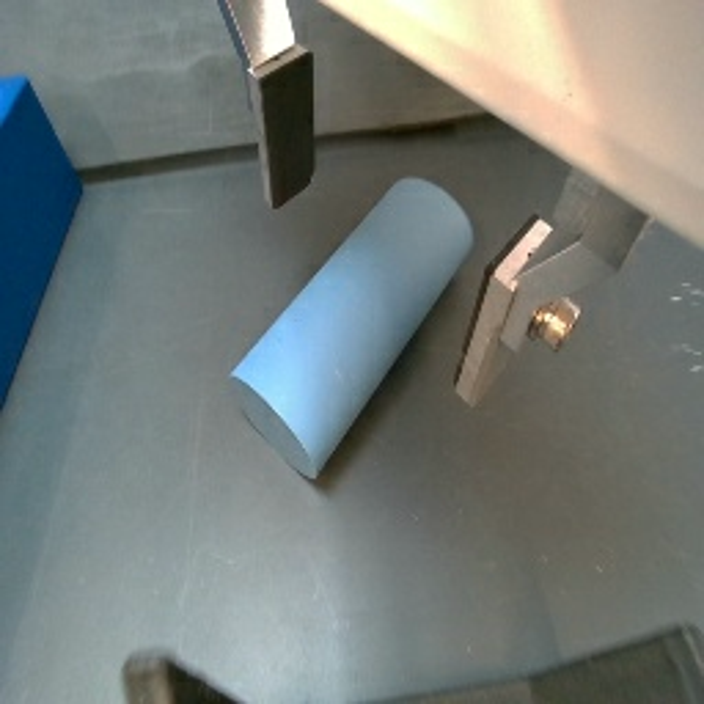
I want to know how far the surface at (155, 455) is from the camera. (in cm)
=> 16.2
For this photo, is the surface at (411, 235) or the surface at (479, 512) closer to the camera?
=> surface at (479, 512)
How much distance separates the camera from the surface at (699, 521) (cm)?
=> 13.6
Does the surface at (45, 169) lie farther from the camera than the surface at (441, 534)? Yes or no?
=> Yes.
